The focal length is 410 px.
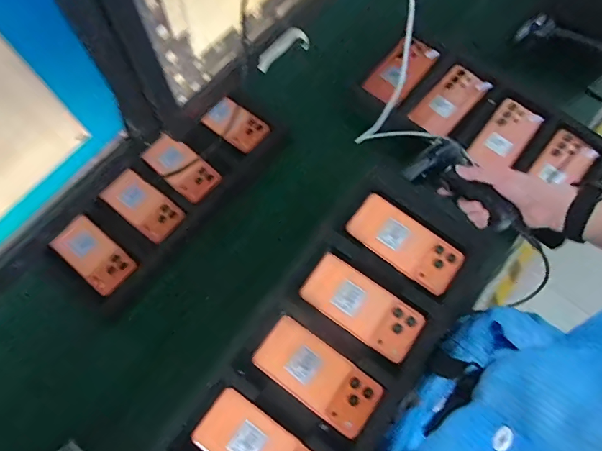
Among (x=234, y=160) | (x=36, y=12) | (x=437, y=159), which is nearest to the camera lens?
(x=36, y=12)

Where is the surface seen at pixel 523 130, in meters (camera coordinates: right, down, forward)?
(0.414, -0.177, 0.754)

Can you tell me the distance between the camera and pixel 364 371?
1.756 feet

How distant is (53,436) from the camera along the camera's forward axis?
622 mm

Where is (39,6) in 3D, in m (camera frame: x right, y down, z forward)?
(-0.111, -0.093, 0.174)

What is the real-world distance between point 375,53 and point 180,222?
474 millimetres

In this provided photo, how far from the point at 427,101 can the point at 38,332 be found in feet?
2.568

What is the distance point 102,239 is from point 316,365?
44.8 centimetres

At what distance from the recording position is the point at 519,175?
53.5 centimetres

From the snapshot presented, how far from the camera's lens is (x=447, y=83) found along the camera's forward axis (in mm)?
784

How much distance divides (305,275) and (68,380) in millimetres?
414

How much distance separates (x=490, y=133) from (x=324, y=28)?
0.364m

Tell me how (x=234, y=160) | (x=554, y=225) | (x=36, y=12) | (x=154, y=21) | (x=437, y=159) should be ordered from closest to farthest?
(x=36, y=12), (x=154, y=21), (x=554, y=225), (x=437, y=159), (x=234, y=160)

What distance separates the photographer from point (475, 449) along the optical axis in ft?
1.134

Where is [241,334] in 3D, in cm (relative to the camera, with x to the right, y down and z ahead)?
(-8.0, 14.6, 55.2)

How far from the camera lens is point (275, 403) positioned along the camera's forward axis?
1.716ft

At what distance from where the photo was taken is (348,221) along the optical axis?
0.602 m

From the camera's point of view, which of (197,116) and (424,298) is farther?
(197,116)

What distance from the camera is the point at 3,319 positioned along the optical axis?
0.626 metres

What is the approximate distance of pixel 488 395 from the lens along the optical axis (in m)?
0.383

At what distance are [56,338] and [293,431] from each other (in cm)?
40.7

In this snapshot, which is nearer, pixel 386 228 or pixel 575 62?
pixel 386 228

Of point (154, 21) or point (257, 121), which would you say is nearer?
point (154, 21)
